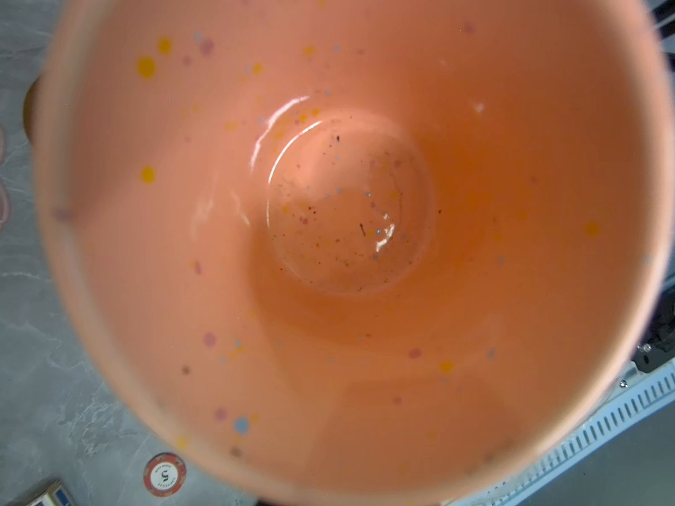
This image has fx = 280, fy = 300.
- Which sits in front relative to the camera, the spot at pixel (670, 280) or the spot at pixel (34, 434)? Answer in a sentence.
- The nearer one is the spot at pixel (34, 434).
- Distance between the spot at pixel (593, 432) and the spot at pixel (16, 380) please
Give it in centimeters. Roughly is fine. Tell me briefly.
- Just about 65 centimetres.
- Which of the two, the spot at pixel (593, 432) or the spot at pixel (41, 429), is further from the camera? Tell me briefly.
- the spot at pixel (593, 432)
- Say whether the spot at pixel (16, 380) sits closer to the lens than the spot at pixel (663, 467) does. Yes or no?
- Yes.
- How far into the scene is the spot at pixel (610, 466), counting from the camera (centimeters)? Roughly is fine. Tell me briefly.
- Close to 35 centimetres.
